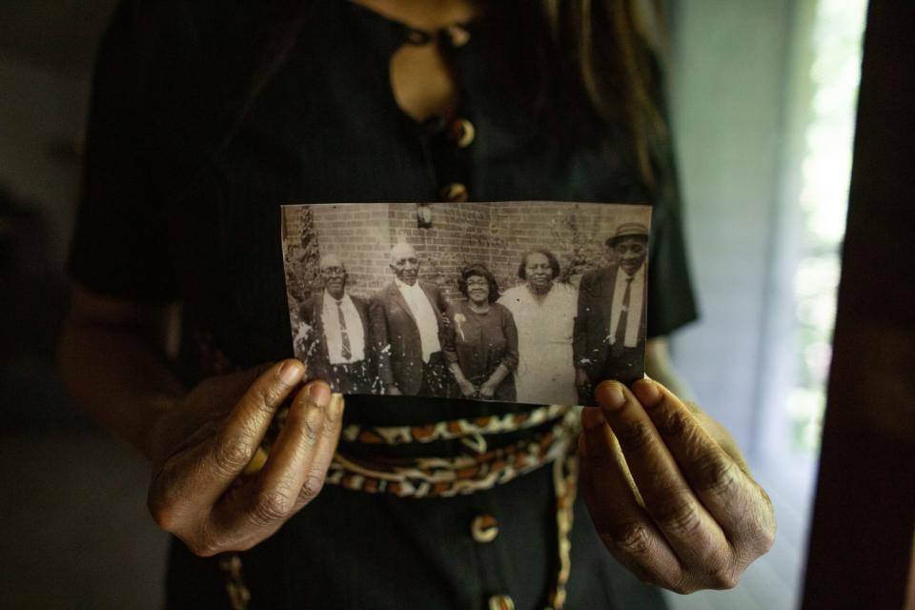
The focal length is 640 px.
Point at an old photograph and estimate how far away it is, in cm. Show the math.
Position in the image: (468, 296)
Edge pixels: (288, 294), (645, 302)
Apparent span = √((645 − 288)² + (302 − 294)²) = 357 px
Actual span ≈ 16.0 cm
Depth = focal length × actual span ÷ apparent span = 640 × 16.0 ÷ 357 = 28.7 cm
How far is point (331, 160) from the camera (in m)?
0.360
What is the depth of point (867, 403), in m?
0.267
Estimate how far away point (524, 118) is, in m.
0.403
